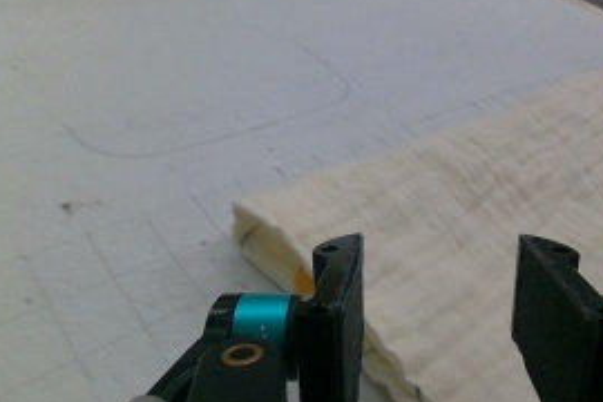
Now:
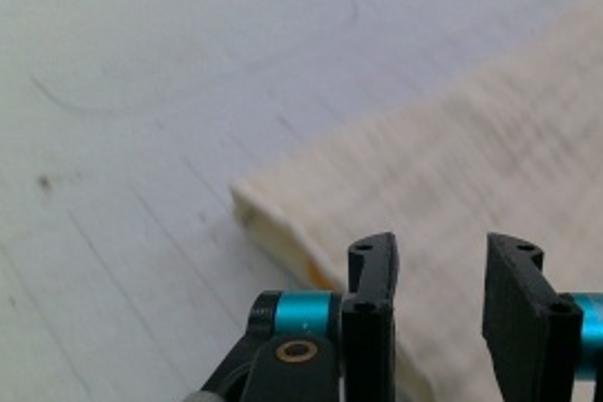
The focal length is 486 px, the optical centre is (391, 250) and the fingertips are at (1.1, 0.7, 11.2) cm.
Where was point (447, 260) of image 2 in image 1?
[417, 268]
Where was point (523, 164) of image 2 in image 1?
[485, 203]
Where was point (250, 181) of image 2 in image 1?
[250, 199]
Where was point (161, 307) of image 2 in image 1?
[161, 312]
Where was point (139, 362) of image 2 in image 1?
[137, 357]
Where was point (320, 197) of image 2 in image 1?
[309, 213]
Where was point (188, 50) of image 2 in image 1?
[201, 112]
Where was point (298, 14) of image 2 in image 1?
[297, 88]
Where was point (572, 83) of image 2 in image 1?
[528, 146]
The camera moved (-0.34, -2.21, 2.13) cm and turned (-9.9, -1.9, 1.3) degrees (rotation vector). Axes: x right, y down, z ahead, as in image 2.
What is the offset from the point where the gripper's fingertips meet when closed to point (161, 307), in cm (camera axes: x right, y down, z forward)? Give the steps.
Match in image 1: (161, 312)
Lens distortion: small
Without the rotation = (161, 312) rotated by (9.9, 1.9, -1.3) degrees = (183, 232)
Shift in y = 232 − 307 = -75 px
Pixels from centre = 232 − 250 = -18 px
Depth = (focal length × move down − pixels from centre × move ahead) / shift = (486 × (-2.21) − (-18) × 2.13) / (-75) = (-1074.06 − (-38.34)) / (-75) = -1035.72 / (-75) = 13.8 cm
Right of the camera = (x − centre x) × depth / focal length = (161 − 391) × 13.8 / 486 = -6.5 cm
Down from the camera = (y − centre y) × depth / focal length = (307 − 250) × 13.8 / 486 = 1.6 cm
Offset = (right, down, depth) − fingertips = (-6.5, 1.6, 13.8) − (1.1, 0.7, 11.2) = (-7.6, 0.9, 2.6) cm
If I closed now, would that point be between the fingertips? no
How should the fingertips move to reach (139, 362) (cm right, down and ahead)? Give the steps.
Match in image 1: (137, 357)
Lens distortion: small
Without the rotation = (137, 357) rotated by (9.9, 1.9, -1.3) degrees = (164, 276)
Shift in y = 276 − 362 = -86 px
Pixels from centre = 276 − 250 = 26 px
Depth = (focal length × move down − pixels from centre × move ahead) / shift = (486 × (-2.21) − 26 × 2.13) / (-86) = (-1074.06 − 55.38) / (-86) = -1129.44 / (-86) = 13.1 cm
Right of the camera = (x − centre x) × depth / focal length = (139 − 391) × 13.1 / 486 = -6.8 cm
Down from the camera = (y − centre y) × depth / focal length = (362 − 250) × 13.1 / 486 = 3.0 cm
Offset = (right, down, depth) − fingertips = (-6.8, 3.0, 13.1) − (1.1, 0.7, 11.2) = (-7.9, 2.3, 1.9) cm
If I closed now, would that point be between the fingertips? no
